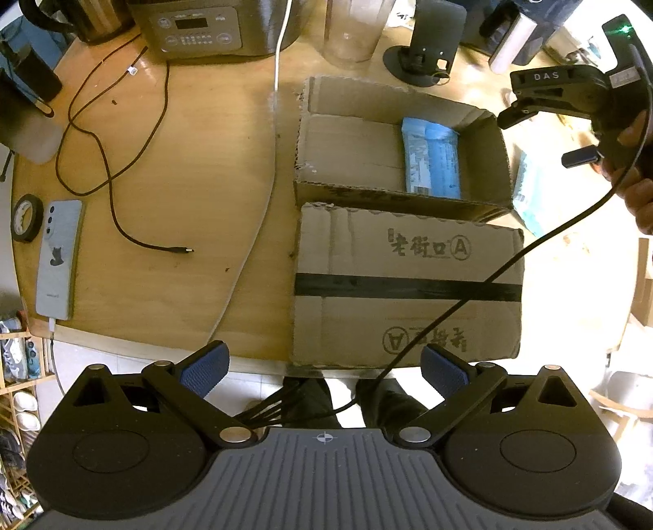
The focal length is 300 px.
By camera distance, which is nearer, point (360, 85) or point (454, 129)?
point (360, 85)

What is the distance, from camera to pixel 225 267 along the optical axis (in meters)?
0.31

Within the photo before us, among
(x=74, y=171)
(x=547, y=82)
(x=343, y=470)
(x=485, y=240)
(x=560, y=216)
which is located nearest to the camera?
(x=343, y=470)

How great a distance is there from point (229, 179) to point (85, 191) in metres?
0.21

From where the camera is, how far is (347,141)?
1.099 ft

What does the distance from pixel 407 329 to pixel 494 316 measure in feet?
0.30

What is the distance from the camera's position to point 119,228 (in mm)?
293

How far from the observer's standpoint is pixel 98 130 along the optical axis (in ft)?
1.01

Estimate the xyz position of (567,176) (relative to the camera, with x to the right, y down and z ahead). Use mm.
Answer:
(425, -171, 385)

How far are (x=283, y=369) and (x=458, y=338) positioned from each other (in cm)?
17.8

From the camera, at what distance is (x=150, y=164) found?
1.026 feet

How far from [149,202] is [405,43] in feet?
1.47

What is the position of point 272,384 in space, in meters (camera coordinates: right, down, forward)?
(-0.181, 0.379, 0.990)

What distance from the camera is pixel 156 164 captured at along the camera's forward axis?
31.4cm

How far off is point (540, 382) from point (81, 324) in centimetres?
42.8

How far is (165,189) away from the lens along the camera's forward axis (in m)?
0.31

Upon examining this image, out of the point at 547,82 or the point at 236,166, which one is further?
the point at 236,166

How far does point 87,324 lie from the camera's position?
0.941 feet

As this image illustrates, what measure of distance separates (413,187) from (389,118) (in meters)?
0.10

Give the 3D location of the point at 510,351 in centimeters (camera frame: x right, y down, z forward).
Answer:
(18.3, 7.6, 25.2)

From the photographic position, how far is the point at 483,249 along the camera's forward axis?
25.5cm

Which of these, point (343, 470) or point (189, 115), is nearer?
point (343, 470)

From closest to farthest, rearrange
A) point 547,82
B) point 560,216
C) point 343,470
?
point 343,470
point 547,82
point 560,216
